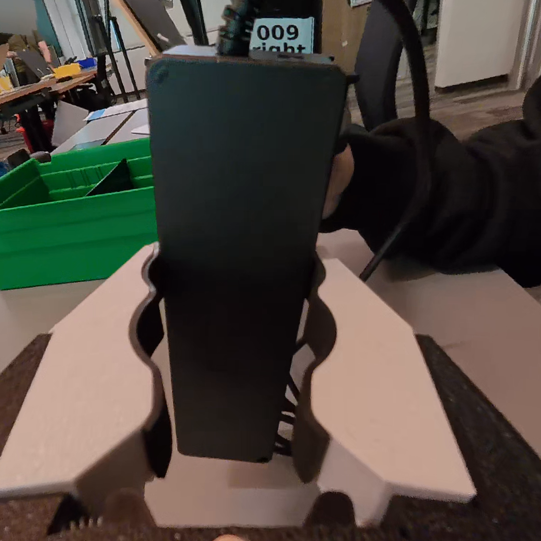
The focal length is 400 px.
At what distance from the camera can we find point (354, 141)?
0.289 meters

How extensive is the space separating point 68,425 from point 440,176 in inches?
12.75

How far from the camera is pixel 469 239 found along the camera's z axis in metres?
0.348

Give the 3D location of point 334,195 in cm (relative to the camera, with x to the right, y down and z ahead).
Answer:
(4.3, -5.2, 28.8)

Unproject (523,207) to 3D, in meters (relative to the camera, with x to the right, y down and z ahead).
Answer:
(0.199, -0.049, 0.344)

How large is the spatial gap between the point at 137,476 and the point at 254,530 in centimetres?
2.7

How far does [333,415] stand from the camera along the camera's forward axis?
2.92 inches

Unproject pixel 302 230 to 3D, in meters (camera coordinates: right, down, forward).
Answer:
(0.008, -0.011, 0.115)

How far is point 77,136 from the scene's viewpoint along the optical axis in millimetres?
1253

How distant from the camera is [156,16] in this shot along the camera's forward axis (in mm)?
1009

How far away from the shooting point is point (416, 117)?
0.572ft

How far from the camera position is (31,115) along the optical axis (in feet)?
12.041

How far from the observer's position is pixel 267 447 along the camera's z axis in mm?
159

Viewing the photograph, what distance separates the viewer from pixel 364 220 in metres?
0.325
